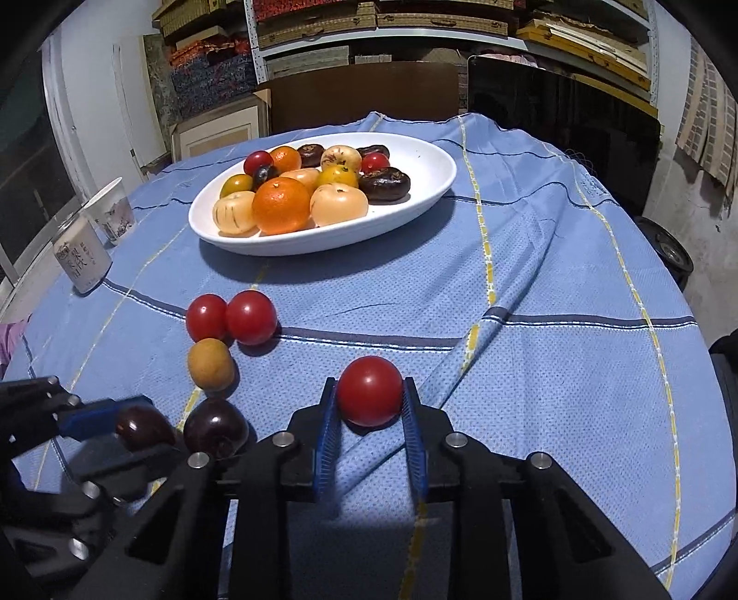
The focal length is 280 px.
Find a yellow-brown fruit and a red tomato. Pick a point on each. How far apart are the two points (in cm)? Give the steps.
Yellow-brown fruit: pixel (211, 363), depth ≈ 12.4 cm
Red tomato: pixel (369, 390), depth ≈ 10.6 cm
Offset across the image ≈ 7.9 cm
Depth offset = 12.4 - 10.6 = 1.8 cm
Total distance = sqrt(offset across the image^2 + depth offset^2) = sqrt(7.9^2 + 1.8^2) = 8.1 cm
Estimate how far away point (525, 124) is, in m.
2.032
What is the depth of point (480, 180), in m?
0.273
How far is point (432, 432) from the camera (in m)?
0.083
